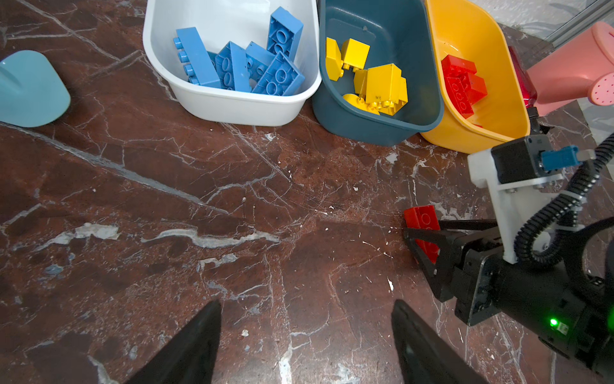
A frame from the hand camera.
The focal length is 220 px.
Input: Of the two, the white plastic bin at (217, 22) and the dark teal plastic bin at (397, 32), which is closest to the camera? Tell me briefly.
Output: It looks like the white plastic bin is nearer.
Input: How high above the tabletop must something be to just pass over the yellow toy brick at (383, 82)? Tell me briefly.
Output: It reaches 0.067 metres.
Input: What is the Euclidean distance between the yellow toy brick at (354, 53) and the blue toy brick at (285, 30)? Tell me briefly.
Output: Estimated: 0.115 metres.
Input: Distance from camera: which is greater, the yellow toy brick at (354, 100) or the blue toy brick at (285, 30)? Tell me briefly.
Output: Looks like the yellow toy brick.
